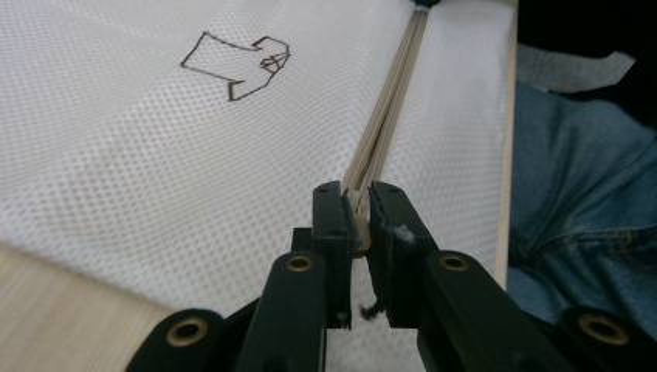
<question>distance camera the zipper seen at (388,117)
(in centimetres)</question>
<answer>21.4 cm</answer>
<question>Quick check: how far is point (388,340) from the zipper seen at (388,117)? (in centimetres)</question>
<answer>13.3 cm</answer>
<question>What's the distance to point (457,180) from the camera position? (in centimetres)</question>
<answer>19.6 cm</answer>
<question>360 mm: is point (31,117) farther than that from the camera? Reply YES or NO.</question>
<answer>NO</answer>
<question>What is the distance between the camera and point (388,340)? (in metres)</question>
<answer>0.133 m</answer>
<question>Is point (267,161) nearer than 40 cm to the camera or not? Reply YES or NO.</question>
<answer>YES</answer>
